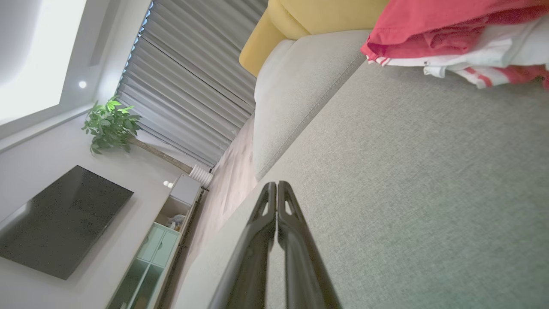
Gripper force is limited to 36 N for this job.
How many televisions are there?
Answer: One
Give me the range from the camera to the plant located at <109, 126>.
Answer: 2.81 meters
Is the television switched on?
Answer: No, its screen is dark.
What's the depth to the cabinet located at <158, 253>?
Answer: 2.10 meters
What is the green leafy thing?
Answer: A plant
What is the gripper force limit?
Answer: 36 N
